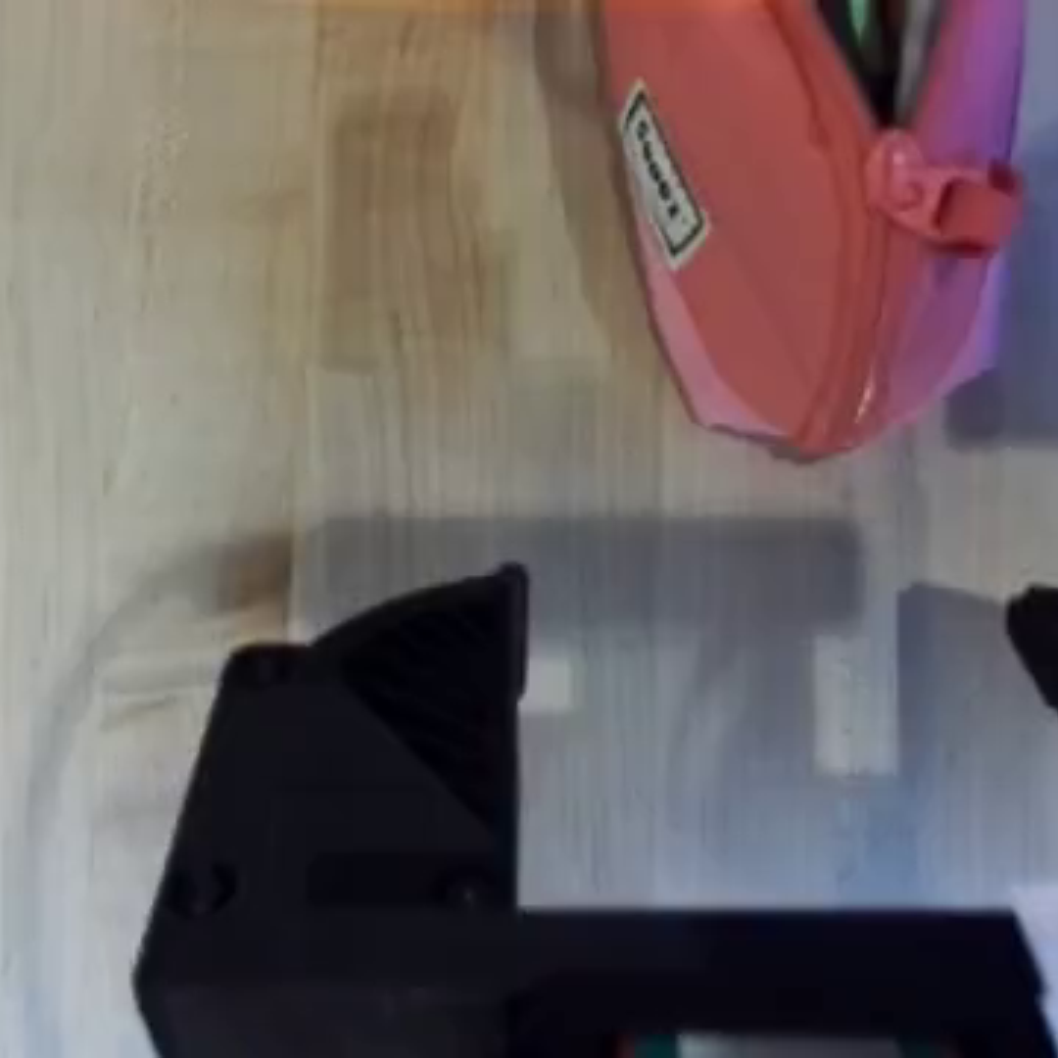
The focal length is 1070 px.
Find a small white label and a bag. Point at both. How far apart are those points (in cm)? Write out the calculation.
Small white label: at (674, 210), depth ≈ 23.8 cm
Bag: at (824, 218), depth ≈ 19.5 cm
Difference across the image ≈ 2.6 cm
Depth difference = 23.8 − 19.5 = 4.3 cm
Total distance = √(difference across the image² + depth difference²) = √(2.6² + 4.3²) = 5.0 cm
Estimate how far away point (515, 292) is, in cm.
27.3
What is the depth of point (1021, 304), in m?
0.274
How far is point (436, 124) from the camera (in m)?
0.277
